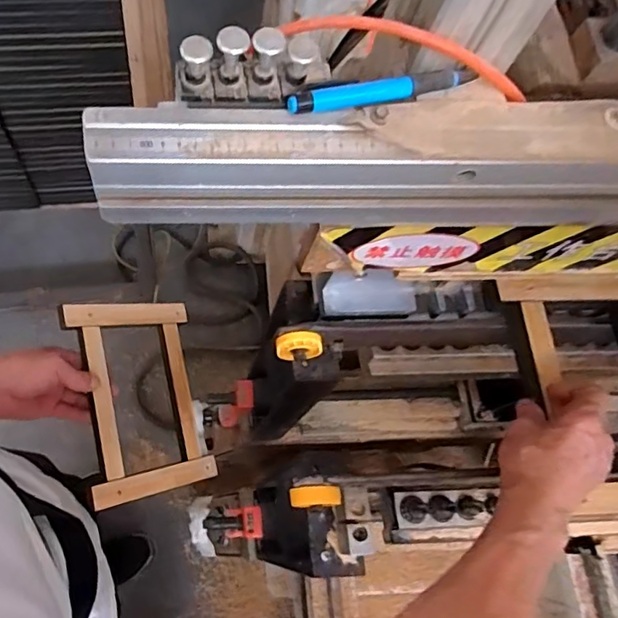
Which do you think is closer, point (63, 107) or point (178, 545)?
point (63, 107)

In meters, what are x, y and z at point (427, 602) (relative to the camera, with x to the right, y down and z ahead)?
(0.081, 0.208, 0.384)

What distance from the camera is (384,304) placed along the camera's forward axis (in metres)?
0.61

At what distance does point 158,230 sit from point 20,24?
3.660ft

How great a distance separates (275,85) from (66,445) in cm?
133.5

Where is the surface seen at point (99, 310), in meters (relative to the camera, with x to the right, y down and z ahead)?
(-0.257, 0.002, 0.618)

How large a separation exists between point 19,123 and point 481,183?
642 mm

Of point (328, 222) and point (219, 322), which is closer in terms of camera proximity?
point (328, 222)

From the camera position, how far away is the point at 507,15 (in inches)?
13.49

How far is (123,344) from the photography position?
4.828 feet

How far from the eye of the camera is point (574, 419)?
0.49 m

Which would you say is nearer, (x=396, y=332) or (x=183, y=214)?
(x=183, y=214)

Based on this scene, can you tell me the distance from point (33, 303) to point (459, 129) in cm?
137.3

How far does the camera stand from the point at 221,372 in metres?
1.58

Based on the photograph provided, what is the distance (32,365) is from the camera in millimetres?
507

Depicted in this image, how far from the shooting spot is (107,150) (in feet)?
1.03

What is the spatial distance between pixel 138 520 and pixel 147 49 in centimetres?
116.5

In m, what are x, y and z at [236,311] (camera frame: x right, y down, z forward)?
(-0.237, 0.011, 1.666)

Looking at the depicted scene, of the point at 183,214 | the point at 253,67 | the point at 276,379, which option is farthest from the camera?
the point at 276,379

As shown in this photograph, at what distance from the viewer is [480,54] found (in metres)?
0.36

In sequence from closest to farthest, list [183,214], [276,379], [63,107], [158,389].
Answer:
[183,214] < [63,107] < [276,379] < [158,389]

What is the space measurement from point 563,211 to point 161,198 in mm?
305

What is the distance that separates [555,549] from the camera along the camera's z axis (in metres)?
0.44
